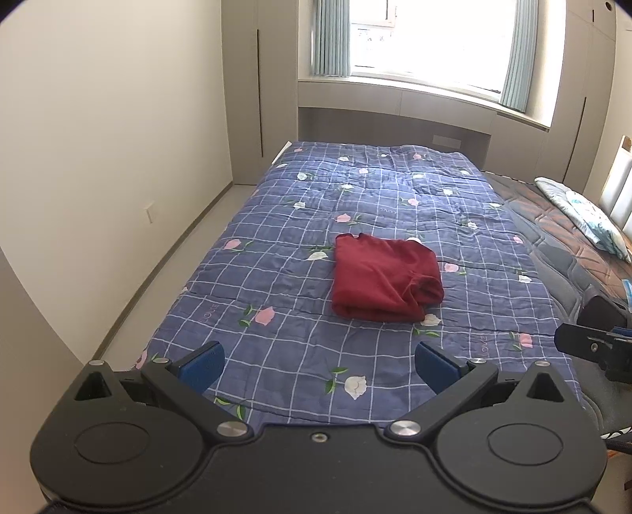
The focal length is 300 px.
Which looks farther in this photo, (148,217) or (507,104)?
(507,104)

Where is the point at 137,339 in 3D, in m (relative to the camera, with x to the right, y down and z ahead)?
(-0.853, 0.308, 1.166)

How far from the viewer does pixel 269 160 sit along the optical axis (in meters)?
2.07

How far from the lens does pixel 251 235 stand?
823mm

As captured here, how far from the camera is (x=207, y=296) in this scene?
643mm

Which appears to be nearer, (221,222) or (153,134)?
(153,134)

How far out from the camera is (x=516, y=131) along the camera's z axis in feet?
5.03

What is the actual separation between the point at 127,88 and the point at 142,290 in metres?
1.03

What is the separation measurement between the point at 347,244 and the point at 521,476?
2.351ft

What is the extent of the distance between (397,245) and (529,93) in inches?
88.35

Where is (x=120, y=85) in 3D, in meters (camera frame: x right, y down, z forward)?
(-0.877, -0.823, 0.874)

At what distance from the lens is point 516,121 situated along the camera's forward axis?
1489mm

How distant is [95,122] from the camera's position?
32.48 inches

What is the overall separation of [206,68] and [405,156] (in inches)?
53.78

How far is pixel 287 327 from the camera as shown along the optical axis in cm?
58.6

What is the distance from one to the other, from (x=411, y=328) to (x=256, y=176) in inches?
75.96

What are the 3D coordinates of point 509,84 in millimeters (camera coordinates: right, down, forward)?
(1497, -1497, 1621)

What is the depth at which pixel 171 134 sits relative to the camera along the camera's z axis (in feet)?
4.45

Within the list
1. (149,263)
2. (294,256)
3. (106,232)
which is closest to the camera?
(294,256)

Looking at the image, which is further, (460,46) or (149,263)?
(460,46)

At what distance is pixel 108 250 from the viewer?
1.08m

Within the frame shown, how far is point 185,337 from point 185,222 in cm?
135.0

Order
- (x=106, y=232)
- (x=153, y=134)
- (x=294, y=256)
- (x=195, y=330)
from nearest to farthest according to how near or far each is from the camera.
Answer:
(x=195, y=330)
(x=294, y=256)
(x=106, y=232)
(x=153, y=134)
